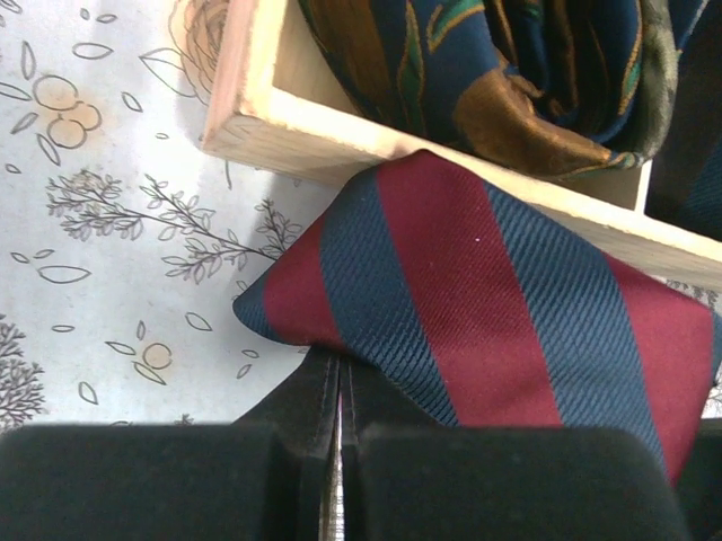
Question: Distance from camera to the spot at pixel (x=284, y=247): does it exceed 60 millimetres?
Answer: yes

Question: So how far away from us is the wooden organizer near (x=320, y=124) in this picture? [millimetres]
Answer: 97 millimetres

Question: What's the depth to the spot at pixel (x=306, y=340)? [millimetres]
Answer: 119 millimetres

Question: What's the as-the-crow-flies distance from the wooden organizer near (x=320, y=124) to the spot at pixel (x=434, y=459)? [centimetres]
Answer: 7.8 centimetres

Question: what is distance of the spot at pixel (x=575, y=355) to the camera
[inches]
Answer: 4.0 inches

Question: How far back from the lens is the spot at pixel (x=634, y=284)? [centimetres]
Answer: 10.3 centimetres

